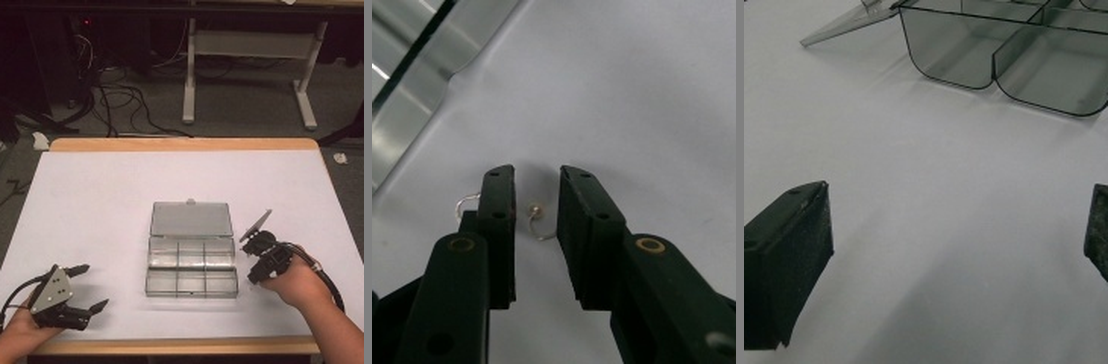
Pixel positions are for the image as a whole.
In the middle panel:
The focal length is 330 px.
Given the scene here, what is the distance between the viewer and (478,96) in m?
0.107

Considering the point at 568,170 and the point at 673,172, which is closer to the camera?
the point at 568,170

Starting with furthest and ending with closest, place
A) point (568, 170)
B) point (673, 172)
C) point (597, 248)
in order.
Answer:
1. point (673, 172)
2. point (568, 170)
3. point (597, 248)

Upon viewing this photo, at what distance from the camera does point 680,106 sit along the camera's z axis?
0.113 m

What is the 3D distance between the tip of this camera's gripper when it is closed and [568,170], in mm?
22

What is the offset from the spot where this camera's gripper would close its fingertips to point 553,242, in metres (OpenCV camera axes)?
(0.006, 0.015, 0.005)

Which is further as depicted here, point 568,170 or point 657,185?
point 657,185

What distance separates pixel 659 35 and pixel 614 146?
37mm

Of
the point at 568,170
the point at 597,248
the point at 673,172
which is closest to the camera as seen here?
the point at 597,248

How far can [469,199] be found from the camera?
112mm

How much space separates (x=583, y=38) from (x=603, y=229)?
0.215ft

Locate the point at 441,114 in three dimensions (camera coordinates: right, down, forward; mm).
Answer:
(-38, -23, 106)

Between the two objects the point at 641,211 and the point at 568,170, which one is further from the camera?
the point at 641,211

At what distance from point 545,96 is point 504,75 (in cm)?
1.5

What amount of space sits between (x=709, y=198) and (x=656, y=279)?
6.8 centimetres

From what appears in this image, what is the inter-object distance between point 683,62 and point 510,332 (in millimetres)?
111

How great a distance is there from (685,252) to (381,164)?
109 millimetres

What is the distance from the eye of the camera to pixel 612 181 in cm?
11.5

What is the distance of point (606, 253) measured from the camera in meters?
0.074

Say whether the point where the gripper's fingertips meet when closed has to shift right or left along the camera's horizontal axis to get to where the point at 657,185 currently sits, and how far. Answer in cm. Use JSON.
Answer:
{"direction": "right", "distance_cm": 4.1}

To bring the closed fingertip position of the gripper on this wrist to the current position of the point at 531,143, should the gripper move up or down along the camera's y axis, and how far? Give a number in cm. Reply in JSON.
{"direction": "up", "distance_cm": 1.9}

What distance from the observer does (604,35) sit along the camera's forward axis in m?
0.107

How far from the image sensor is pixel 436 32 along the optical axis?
0.205ft

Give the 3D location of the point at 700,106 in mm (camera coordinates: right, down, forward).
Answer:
(47, -24, 114)

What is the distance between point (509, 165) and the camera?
107 millimetres

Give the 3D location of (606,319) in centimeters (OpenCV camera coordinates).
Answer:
(1.9, 5.0, 12.3)

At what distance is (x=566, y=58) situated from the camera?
107mm
